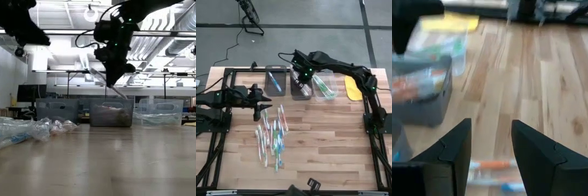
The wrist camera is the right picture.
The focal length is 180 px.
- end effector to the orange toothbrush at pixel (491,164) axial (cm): 14.2
